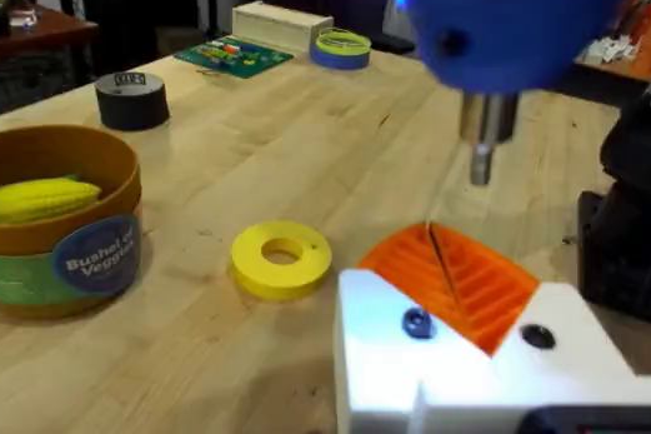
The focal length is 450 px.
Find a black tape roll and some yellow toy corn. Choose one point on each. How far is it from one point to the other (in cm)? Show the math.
Black tape roll: at (133, 99), depth ≈ 56.4 cm
Yellow toy corn: at (35, 199), depth ≈ 34.0 cm
Gap in the image plane ≈ 13.2 cm
Depth gap = 56.4 − 34.0 = 22.4 cm
Distance = √(gap in the image plane² + depth gap²) = √(13.2² + 22.4²) = 26.0 cm
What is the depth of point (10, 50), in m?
1.113
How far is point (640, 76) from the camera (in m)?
1.488
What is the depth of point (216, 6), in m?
2.643
